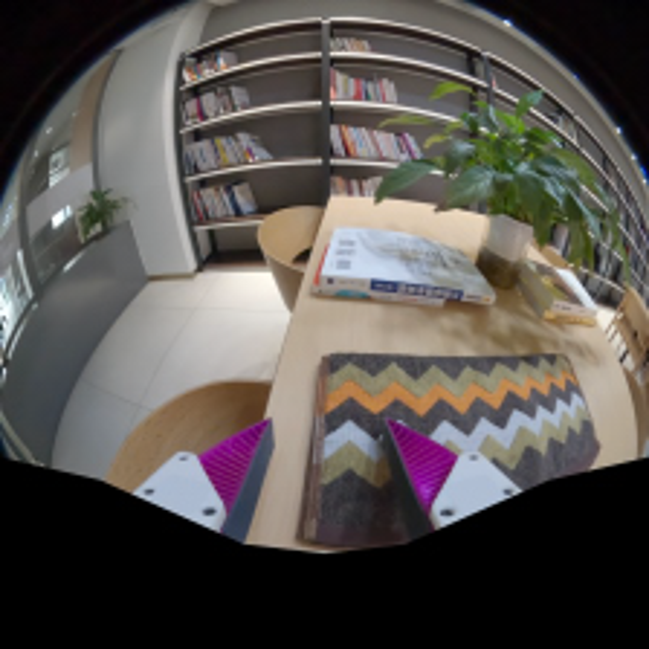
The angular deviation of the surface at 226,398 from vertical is 19°.
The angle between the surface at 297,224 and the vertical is 17°.
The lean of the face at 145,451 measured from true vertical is 27°.
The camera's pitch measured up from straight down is 48°.
